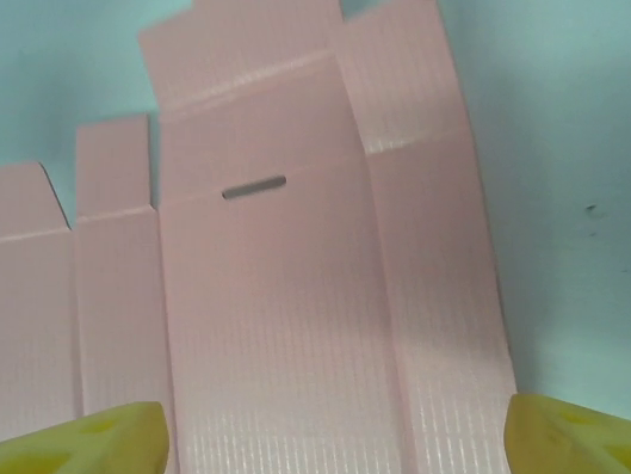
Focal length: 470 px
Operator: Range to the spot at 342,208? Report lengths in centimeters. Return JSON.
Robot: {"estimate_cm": 16.8}
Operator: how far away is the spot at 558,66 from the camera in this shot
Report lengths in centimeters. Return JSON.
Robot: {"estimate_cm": 14.8}
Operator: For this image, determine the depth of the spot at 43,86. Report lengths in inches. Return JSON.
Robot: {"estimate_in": 14.6}
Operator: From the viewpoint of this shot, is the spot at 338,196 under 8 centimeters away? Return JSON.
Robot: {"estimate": false}
